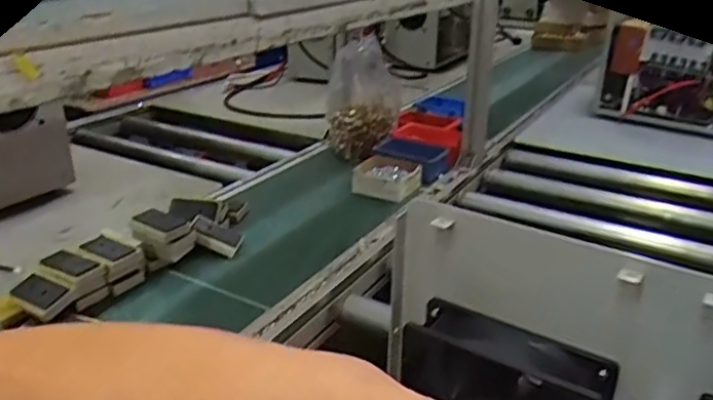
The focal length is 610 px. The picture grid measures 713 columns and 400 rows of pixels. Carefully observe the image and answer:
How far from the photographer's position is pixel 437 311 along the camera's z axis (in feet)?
1.296

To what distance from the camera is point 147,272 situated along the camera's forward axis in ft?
2.894

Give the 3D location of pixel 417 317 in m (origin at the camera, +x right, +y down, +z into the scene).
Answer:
(0.041, 0.078, 0.406)

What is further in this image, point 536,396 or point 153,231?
point 153,231

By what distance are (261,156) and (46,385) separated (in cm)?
120.9

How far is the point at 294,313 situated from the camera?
0.809 meters

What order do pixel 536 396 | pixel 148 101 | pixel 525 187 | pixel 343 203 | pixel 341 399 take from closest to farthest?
pixel 341 399 < pixel 536 396 < pixel 343 203 < pixel 525 187 < pixel 148 101

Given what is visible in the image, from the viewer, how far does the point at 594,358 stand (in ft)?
1.141

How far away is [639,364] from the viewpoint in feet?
1.082

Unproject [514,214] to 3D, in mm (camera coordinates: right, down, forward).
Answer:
(307, 29, 1193)

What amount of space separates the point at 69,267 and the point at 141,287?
105 mm

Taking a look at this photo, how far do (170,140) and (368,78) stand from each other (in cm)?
56.3

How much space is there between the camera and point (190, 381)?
21.9cm

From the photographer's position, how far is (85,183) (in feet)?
3.761

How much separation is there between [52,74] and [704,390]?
0.480 metres

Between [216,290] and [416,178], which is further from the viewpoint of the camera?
[416,178]

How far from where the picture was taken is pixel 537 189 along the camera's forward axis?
1.277m

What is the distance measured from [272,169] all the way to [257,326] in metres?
0.533

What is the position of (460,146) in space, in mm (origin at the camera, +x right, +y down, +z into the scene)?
(222, -115, 1302)

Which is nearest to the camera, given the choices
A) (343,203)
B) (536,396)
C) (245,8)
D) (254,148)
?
(536,396)

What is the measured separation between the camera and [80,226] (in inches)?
40.31

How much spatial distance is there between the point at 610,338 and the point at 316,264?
2.318 ft
